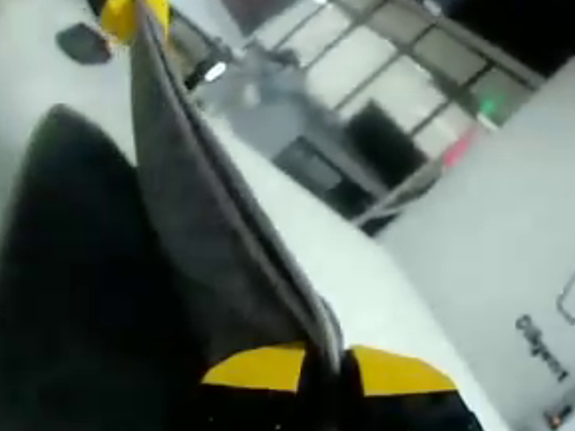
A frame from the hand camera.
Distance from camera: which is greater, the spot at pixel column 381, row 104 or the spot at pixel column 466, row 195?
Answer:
the spot at pixel column 381, row 104
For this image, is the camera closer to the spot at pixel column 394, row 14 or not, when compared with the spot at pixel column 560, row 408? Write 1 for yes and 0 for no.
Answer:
0
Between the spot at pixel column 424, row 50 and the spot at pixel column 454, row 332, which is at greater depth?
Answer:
the spot at pixel column 424, row 50
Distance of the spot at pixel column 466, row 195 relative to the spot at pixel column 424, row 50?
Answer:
2.08 m
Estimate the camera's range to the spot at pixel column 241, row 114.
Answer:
2.55 m
